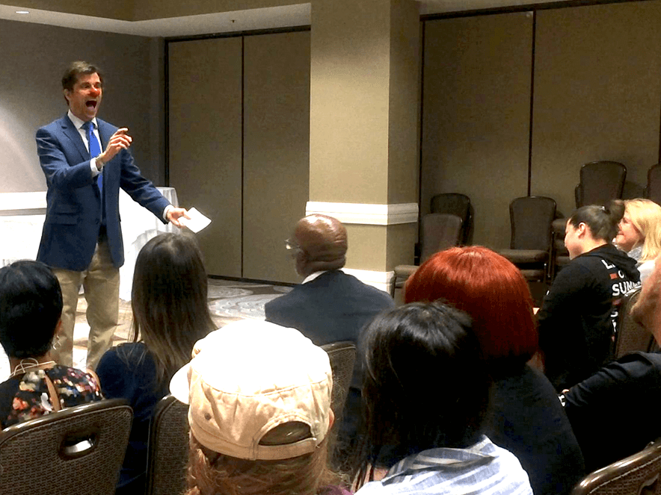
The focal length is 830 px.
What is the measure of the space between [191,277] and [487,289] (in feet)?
2.91

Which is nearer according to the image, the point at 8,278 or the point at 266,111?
the point at 8,278

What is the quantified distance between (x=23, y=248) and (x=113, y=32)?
294 cm

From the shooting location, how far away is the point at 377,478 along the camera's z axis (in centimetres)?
135

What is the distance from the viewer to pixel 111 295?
3.90m

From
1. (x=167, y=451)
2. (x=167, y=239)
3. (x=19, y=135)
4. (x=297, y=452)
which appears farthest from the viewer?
(x=19, y=135)

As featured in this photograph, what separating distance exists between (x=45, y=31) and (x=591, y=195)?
5523 mm

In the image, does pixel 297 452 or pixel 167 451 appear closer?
pixel 297 452

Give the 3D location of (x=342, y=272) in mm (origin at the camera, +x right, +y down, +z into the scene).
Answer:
(40, 86, 2875)

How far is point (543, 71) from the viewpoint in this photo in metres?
7.15

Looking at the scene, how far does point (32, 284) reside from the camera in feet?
6.71

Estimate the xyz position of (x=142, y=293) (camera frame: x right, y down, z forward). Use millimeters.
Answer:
(-511, 124, 2250)

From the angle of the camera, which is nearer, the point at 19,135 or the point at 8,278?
the point at 8,278

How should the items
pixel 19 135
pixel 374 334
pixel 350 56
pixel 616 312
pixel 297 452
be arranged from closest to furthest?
pixel 297 452 → pixel 374 334 → pixel 616 312 → pixel 350 56 → pixel 19 135

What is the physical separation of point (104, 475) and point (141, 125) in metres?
7.99

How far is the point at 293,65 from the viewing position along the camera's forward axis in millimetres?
8429

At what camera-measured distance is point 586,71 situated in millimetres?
6939

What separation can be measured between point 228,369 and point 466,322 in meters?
0.43

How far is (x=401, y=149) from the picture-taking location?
6727 millimetres

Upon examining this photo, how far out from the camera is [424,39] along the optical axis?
772cm

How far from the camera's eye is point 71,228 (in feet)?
12.3

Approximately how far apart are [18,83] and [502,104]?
184 inches

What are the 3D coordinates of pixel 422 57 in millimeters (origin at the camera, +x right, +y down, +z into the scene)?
(858, -1780, 7763)
